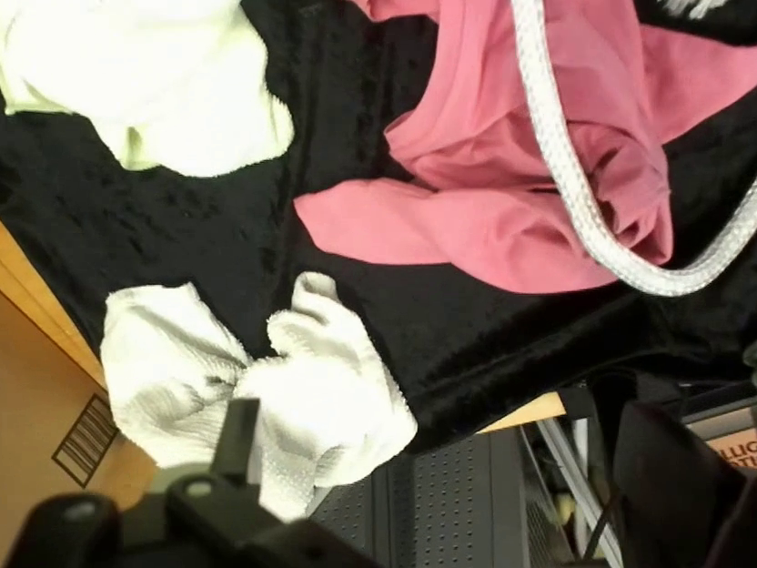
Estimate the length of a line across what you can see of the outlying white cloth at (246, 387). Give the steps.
Actual span: about 17.8 cm
Opposite edges: (188, 284), (310, 499)
Span in pixels = sqrt((310 - 188)^2 + (499 - 284)^2) = 247 px
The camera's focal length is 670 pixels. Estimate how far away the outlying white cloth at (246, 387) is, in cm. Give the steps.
Depth = focal length * actual span / span in pixels = 670 * 17.8 / 247 = 48.3 cm
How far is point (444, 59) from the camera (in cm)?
32.7
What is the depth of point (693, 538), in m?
0.130
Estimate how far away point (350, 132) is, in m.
0.400
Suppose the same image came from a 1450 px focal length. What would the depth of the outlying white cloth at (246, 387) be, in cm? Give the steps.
Depth = focal length * actual span / span in pixels = 1450 * 17.8 / 247 = 104.5 cm
